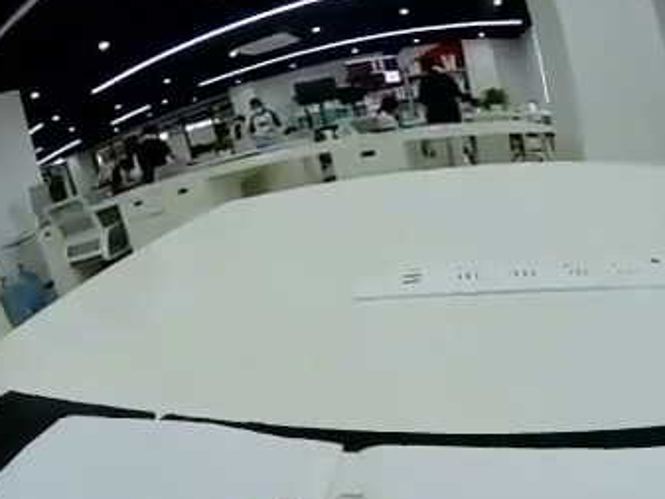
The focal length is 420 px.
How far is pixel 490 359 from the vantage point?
0.191 m

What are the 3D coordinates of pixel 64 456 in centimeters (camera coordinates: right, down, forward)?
(-13.8, 10.3, 16.2)

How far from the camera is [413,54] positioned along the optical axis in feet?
19.682

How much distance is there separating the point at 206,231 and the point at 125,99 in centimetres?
579.1

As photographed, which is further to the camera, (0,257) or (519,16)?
(519,16)

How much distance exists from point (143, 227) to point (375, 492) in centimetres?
268.9

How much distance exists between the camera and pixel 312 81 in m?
5.418

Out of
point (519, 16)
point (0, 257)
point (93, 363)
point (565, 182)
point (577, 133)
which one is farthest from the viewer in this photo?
point (519, 16)

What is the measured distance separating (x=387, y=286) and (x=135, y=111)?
6.187 meters

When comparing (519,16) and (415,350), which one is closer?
(415,350)

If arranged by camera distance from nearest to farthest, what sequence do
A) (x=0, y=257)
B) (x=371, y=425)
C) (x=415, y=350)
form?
(x=371, y=425) < (x=415, y=350) < (x=0, y=257)

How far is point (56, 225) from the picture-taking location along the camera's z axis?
8.993 ft

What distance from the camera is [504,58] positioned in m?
5.804

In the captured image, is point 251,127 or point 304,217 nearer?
point 304,217

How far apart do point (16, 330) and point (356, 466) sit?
496 millimetres

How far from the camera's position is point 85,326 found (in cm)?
36.0

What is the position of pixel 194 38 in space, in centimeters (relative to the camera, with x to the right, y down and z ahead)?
(-160.2, -276.7, 461.7)

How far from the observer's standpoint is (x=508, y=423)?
14.6cm

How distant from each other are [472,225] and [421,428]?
0.296 m

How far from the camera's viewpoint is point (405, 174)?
812mm

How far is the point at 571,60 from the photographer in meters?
1.958

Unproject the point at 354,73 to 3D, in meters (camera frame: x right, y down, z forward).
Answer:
(0.312, -2.127, 4.716)

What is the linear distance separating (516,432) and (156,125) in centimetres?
630.6
